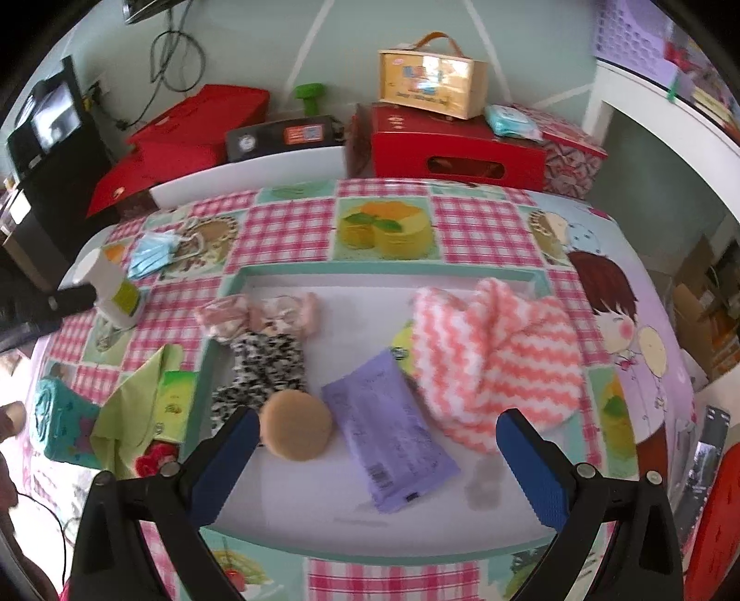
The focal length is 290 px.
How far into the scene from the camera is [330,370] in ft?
0.737

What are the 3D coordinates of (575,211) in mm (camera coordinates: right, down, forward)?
(320, -184, 343)

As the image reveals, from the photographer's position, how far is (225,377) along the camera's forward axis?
22.0 cm

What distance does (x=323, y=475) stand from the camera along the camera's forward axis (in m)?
0.181

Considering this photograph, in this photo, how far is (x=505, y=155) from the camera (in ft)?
1.332

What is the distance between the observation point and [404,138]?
1.306 feet

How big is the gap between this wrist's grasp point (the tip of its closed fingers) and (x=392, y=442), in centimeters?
6.5

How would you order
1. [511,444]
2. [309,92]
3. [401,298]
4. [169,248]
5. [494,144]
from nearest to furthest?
[511,444]
[401,298]
[169,248]
[494,144]
[309,92]

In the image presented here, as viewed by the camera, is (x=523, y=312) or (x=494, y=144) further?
(x=494, y=144)

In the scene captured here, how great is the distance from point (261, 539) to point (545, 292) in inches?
12.39

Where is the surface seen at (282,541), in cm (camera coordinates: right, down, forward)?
(-6.7, 15.5, 15.4)

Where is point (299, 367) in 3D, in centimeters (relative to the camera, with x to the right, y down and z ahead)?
(-5.9, 3.3, 21.6)

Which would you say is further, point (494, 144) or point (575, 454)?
point (494, 144)

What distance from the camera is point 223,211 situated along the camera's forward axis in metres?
0.351

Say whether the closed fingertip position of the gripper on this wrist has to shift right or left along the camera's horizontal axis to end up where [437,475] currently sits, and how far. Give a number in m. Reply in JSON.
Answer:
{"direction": "right", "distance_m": 0.039}

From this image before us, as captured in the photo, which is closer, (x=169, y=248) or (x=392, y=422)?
(x=392, y=422)

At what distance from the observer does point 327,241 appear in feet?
1.005

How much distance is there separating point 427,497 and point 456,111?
0.590m

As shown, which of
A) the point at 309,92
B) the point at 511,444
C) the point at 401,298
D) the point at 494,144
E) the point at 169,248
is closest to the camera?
the point at 511,444

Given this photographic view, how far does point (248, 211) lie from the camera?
0.345m

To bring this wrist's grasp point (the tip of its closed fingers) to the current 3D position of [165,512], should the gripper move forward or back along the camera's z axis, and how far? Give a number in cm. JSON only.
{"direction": "back", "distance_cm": 8.6}

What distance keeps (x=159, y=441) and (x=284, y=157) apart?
16.72 inches

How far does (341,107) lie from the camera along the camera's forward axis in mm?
545

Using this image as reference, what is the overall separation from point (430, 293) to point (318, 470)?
158 mm

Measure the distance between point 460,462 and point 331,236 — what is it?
0.859 feet

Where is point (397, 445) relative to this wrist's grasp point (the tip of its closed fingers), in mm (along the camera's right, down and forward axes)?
(13, 43, 48)

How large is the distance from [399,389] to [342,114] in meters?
0.684
